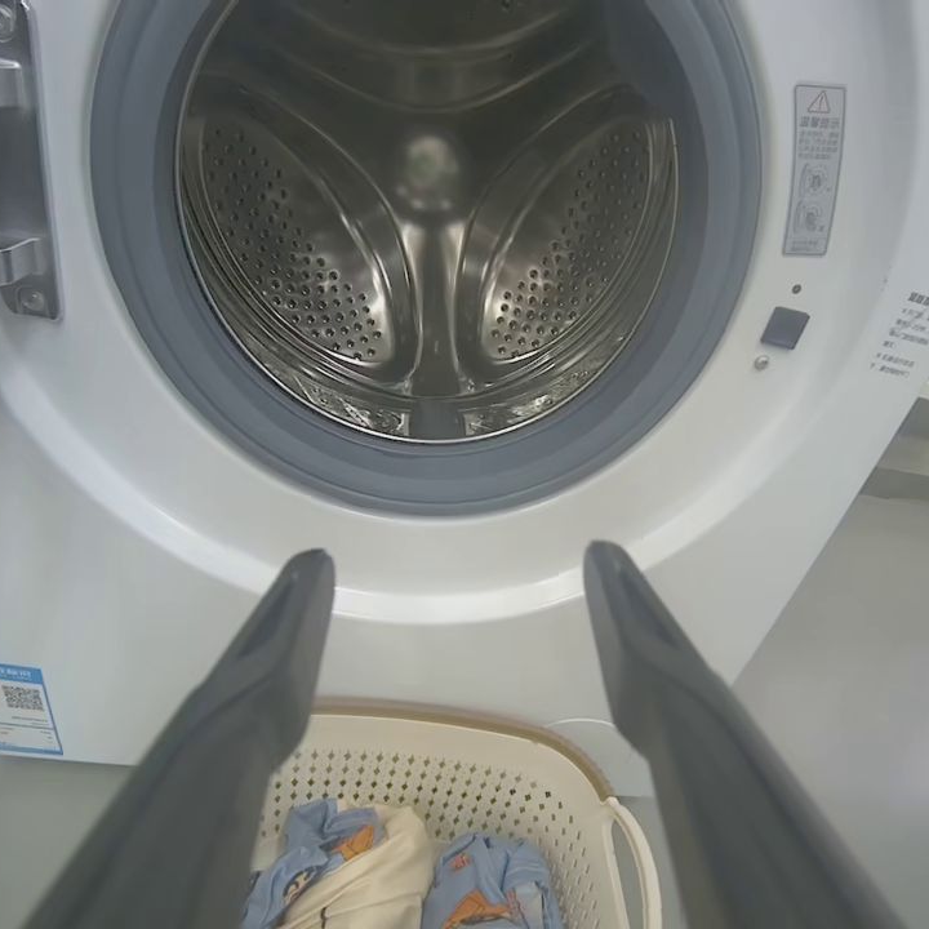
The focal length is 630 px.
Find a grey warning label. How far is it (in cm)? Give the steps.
Position in the image: (817, 118)
Endpoints: (809, 254), (820, 85)
Size in the image = √((820 − 809)² + (254 − 85)²) = 169 px
Physical size ≈ 8.2 cm
Distance = focal length × physical size / size in the image = 630 × 8.2 / 169 = 30.6 cm
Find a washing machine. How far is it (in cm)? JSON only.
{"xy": [151, 320], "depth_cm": 33.9}
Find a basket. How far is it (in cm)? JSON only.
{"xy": [484, 776], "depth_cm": 51.6}
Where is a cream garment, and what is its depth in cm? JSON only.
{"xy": [369, 894], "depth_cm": 42.0}
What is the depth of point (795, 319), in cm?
36.6
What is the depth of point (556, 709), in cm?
51.5
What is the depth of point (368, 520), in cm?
42.2
